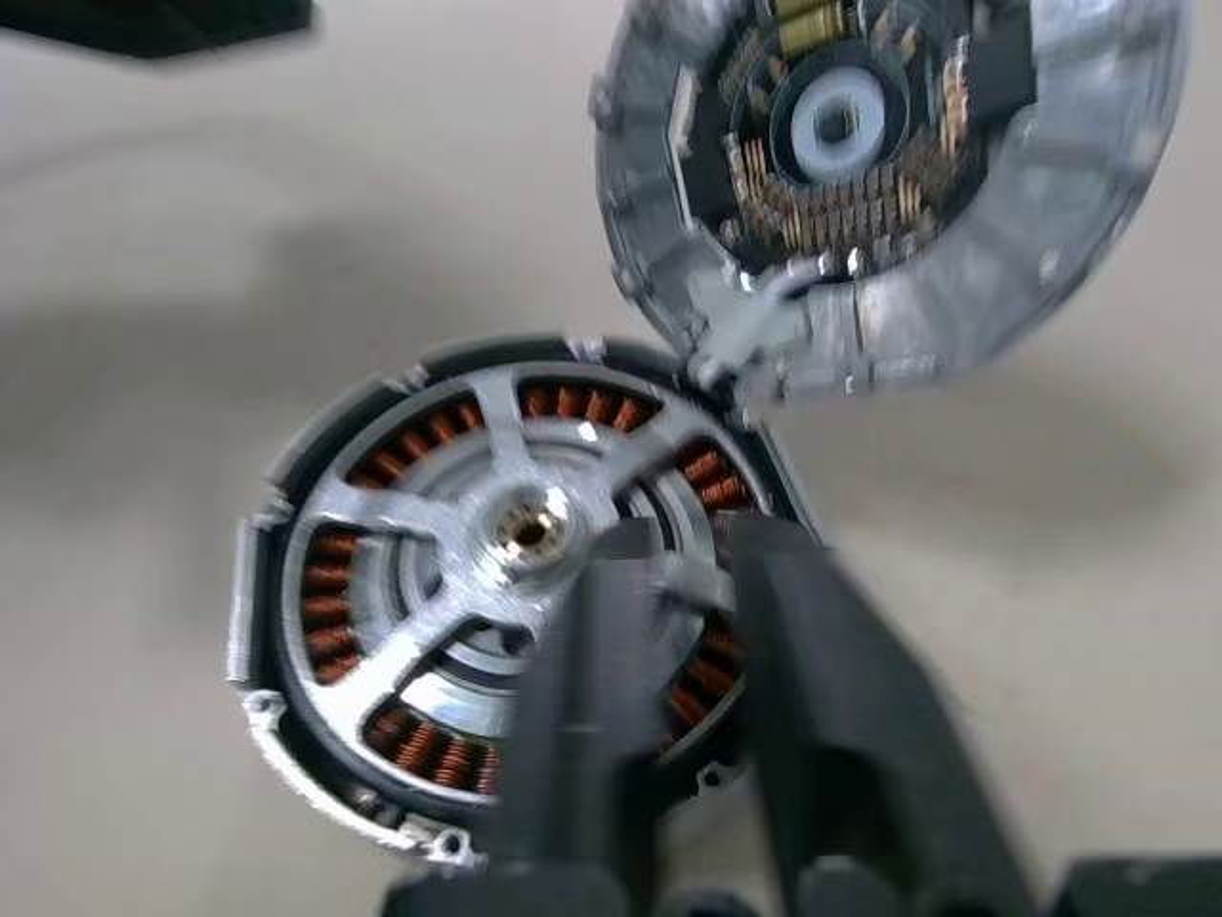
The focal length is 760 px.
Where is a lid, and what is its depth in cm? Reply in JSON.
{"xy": [860, 191], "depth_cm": 11.5}
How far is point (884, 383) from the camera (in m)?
0.117
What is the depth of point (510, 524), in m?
0.116
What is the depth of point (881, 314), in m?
0.115
